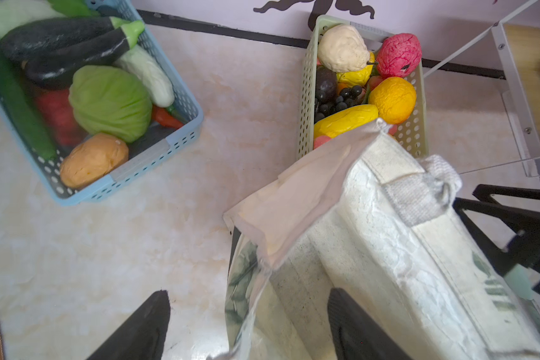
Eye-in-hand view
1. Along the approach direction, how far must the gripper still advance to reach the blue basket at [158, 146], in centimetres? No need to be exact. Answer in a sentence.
The gripper's remaining advance to be level with the blue basket at [158, 146] is 21 centimetres.
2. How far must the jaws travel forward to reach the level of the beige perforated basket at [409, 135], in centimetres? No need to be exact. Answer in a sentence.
Ignoring sideways offset, the beige perforated basket at [409, 135] is ahead of the fingertips along the approach axis by 32 centimetres.
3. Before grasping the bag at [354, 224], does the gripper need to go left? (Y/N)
N.
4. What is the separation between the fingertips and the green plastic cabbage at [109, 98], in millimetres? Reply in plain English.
Straight-line range from the fingertips to the green plastic cabbage at [109, 98]: 282 millimetres.
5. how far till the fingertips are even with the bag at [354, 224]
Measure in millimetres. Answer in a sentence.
The forward offset of the bag at [354, 224] from the gripper's fingertips along the approach axis is 105 millimetres.
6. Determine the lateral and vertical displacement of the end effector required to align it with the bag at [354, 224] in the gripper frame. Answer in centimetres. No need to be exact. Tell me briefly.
It's 11 centimetres right and 4 centimetres down.
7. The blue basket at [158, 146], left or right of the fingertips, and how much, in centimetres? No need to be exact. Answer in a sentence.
The side offset from the fingertips to the blue basket at [158, 146] works out to 11 centimetres left.
